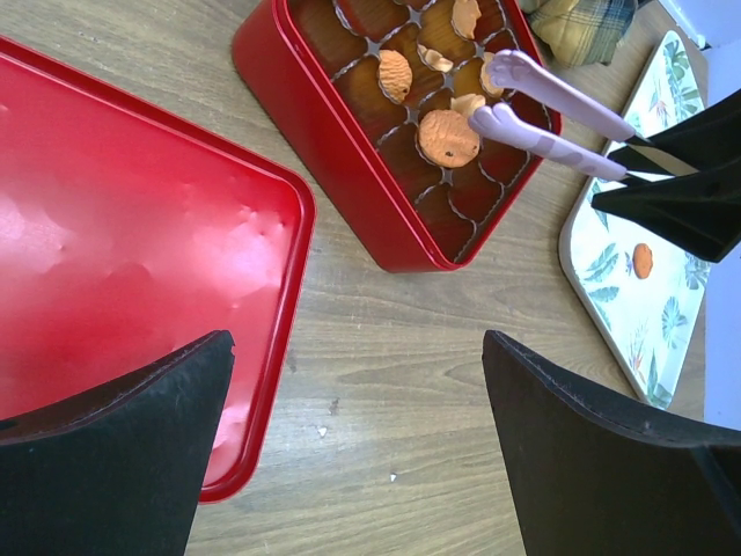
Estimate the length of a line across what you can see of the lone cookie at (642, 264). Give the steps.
Real span ≈ 4.2 cm
Endpoints: (642, 243), (642, 278)
Span in pixels = 278 - 243 = 35 px
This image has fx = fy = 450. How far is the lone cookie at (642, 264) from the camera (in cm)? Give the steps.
Distance = focal length * real span / span in pixels = 450 * 4.2 / 35 = 54.0 cm
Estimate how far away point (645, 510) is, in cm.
6.0
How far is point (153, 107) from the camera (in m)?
0.22
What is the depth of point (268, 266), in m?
0.26
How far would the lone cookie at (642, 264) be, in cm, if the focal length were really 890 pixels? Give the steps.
Distance = focal length * real span / span in pixels = 890 * 4.2 / 35 = 106.8 cm
